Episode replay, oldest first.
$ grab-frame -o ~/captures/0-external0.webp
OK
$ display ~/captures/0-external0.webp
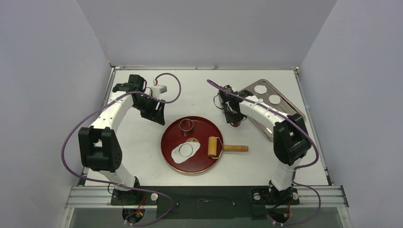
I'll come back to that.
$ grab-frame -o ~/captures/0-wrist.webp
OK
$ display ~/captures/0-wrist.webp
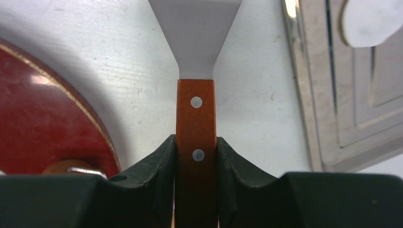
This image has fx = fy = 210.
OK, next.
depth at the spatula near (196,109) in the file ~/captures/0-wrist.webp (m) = 0.13
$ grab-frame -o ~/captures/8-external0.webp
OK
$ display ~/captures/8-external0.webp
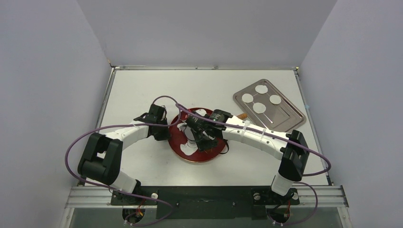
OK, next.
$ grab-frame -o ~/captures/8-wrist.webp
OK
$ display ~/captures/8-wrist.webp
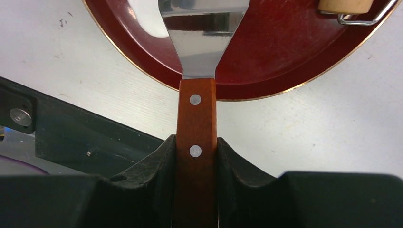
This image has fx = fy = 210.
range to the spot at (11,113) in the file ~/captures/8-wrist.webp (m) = 0.30
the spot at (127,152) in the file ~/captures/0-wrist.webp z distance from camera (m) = 0.22
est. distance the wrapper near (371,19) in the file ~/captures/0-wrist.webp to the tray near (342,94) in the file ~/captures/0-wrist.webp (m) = 0.08
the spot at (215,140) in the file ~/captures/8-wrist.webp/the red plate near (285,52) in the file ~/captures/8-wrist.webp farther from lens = red plate near (285,52) in the file ~/captures/8-wrist.webp
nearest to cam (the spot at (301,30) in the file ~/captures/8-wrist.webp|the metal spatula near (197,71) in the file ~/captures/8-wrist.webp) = metal spatula near (197,71) in the file ~/captures/8-wrist.webp
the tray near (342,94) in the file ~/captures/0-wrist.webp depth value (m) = 0.22
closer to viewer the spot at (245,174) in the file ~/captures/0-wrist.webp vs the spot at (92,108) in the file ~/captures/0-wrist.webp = spot at (245,174) in the file ~/captures/0-wrist.webp
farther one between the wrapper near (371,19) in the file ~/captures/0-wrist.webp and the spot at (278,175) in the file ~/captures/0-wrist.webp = spot at (278,175) in the file ~/captures/0-wrist.webp
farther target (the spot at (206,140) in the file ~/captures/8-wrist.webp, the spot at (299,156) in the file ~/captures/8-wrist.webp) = spot at (299,156) in the file ~/captures/8-wrist.webp
